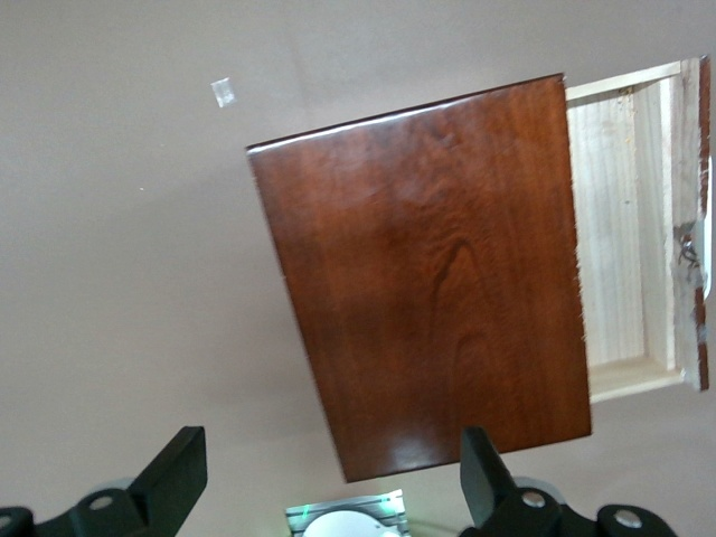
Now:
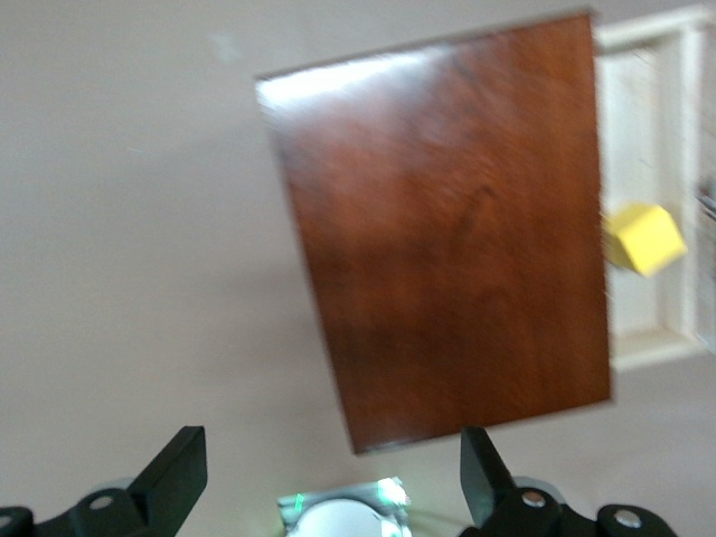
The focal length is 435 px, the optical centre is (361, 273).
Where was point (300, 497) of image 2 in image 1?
[307, 507]
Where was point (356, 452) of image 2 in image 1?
[347, 481]
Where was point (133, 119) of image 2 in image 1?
[142, 160]
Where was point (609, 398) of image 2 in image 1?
[591, 434]
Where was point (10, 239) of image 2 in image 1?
[34, 271]
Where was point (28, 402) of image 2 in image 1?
[54, 417]
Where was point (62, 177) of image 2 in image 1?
[79, 214]
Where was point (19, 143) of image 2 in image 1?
[40, 185]
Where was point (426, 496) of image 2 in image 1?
[426, 506]
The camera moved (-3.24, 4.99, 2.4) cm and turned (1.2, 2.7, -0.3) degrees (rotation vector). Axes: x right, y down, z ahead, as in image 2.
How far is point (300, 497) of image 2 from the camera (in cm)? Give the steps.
Same point in image 1: (307, 507)
Lens distortion: small
With the camera's turn undone = (307, 507) rotated by (-1.2, -2.7, 0.3) degrees = (284, 520)
Parallax in y = 520 - 497 = 23 px
Pixels from centre = 520 - 273 = 247 px
Depth = (focal length * move down - pixels from centre * move ahead) / parallax = (435 * 4.99 - 247 * 2.4) / 23 = (2170.65 - 592.8) / 23 = 1577.85 / 23 = 68.6 cm
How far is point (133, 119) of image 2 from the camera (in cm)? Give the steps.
Same point in image 1: (142, 160)
Lens distortion: small
With the camera's turn undone = (142, 160) rotated by (-1.2, -2.7, 0.3) degrees = (118, 166)
Parallax in y = 166 - 119 = 47 px
Pixels from centre = 166 - 273 = -107 px
Depth = (focal length * move down - pixels from centre * move ahead) / parallax = (435 * 4.99 - (-107) * 2.4) / 47 = (2170.65 - (-256.8)) / 47 = 2427.45 / 47 = 51.6 cm
